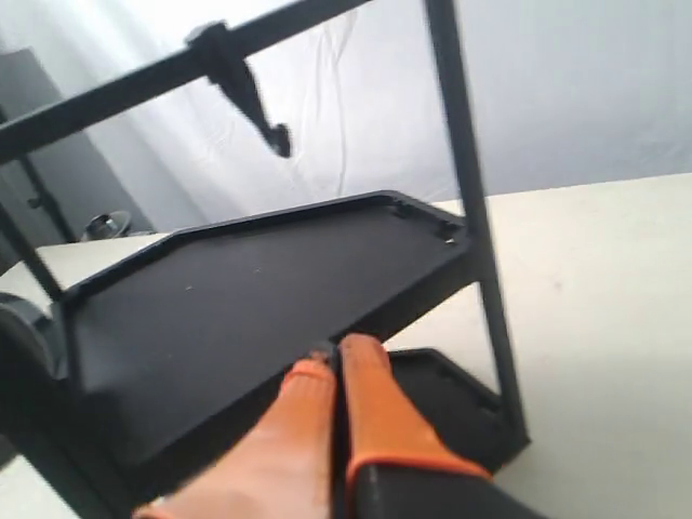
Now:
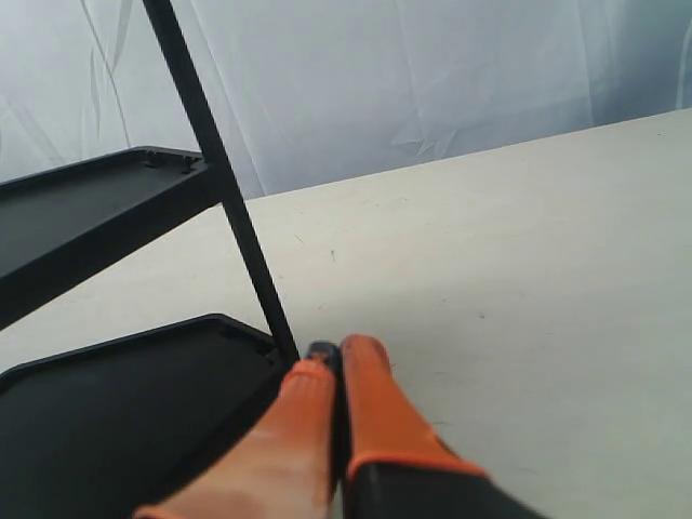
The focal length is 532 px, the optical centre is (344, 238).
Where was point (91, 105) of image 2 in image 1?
[314, 95]
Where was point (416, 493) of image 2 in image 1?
on the gripper
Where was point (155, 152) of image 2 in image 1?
[404, 204]
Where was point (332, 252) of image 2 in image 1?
[559, 284]
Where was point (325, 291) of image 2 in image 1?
[553, 335]
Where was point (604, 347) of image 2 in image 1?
out of view
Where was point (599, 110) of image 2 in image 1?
out of view
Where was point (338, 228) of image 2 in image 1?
[566, 253]
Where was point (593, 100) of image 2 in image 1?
out of view
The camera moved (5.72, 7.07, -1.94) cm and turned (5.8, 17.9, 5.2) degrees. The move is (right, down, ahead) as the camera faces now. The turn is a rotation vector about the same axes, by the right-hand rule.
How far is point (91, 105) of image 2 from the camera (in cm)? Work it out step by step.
Same point in image 1: (314, 95)
Lens distortion: small
Without the rotation = (314, 95) rotated by (-5.8, -17.9, -5.2) degrees = (130, 155)
Disparity in y = 155 - 105 = 50 px
Pixels from centre = 155 - 238 = -83 px
Depth = (focal length · move down - pixels from centre · move ahead) / disparity = (532 · 7.07 - (-83) · (-1.94)) / 50 = (3761.24 - 161.02) / 50 = 3600.22 / 50 = 72.0 cm
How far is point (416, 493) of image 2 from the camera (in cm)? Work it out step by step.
Same point in image 1: it moves with the camera, so can't triangulate
Depth by eye ≈ 6.4 cm
